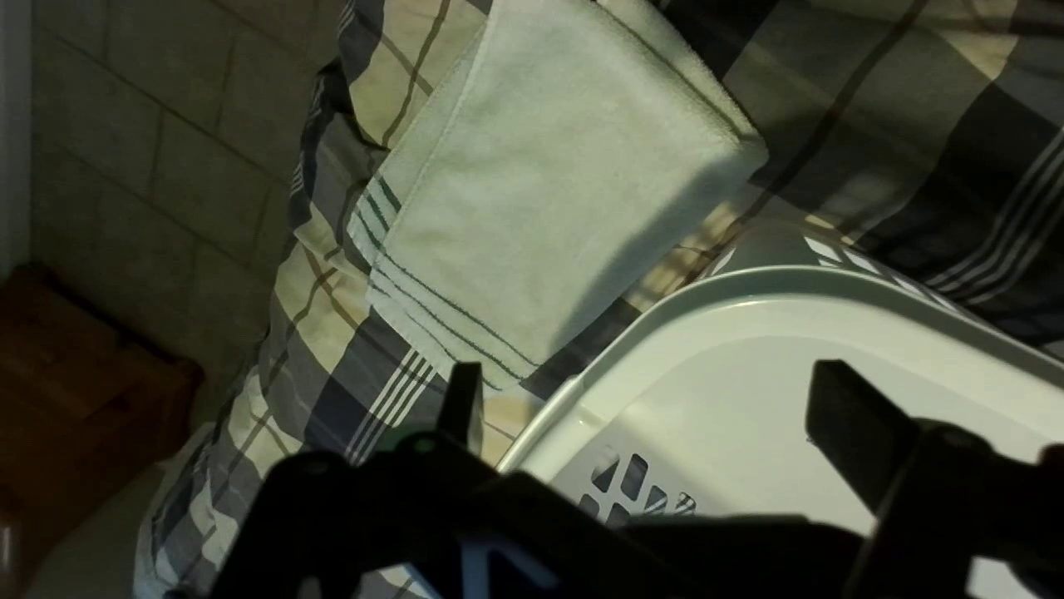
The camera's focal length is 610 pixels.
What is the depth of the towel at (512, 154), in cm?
50.9
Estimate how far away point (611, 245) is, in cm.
49.5
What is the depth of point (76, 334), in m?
1.96
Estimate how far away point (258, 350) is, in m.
0.83
